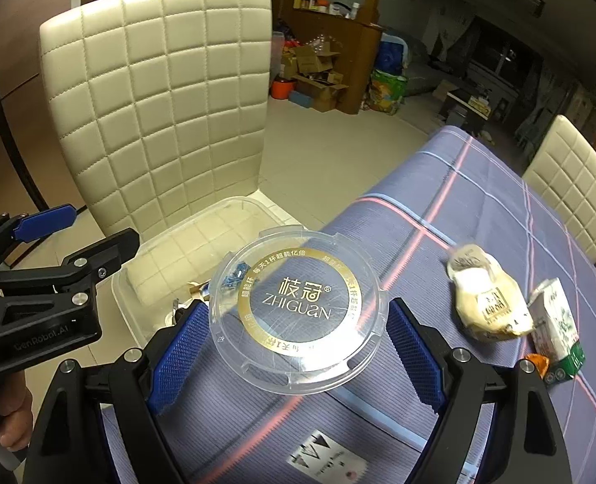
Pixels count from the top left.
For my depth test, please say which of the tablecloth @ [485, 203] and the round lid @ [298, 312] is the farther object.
Depth comparison of the tablecloth @ [485, 203] and the round lid @ [298, 312]: the farther is the tablecloth.

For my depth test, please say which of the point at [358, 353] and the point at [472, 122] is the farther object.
Depth comparison of the point at [358, 353] and the point at [472, 122]: the farther is the point at [472, 122].

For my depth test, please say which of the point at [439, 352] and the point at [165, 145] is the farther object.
Depth comparison of the point at [439, 352] and the point at [165, 145]: the farther is the point at [165, 145].

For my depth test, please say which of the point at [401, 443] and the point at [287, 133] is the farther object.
Depth comparison of the point at [401, 443] and the point at [287, 133]: the farther is the point at [287, 133].

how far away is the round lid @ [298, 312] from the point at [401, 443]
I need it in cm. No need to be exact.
The distance separating the point at [401, 443] and the round lid @ [298, 312] is roughly 11 centimetres.

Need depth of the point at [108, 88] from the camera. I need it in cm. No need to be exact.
The point at [108, 88] sits 23 centimetres from the camera.

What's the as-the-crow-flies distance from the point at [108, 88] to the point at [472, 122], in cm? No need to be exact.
The real-world distance between the point at [108, 88] and the point at [472, 122] is approximately 336 centimetres.

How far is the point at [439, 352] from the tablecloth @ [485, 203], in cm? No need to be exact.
Straight-line distance, the point at [439, 352] to the tablecloth @ [485, 203]: 30 centimetres.

